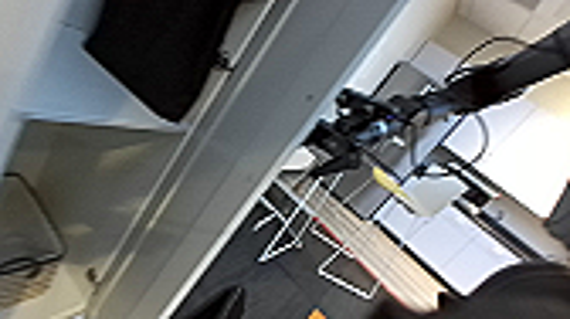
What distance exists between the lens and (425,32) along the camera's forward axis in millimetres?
3170

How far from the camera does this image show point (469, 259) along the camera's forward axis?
2.897 metres

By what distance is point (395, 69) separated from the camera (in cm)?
335.1

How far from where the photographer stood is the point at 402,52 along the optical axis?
3.162 metres
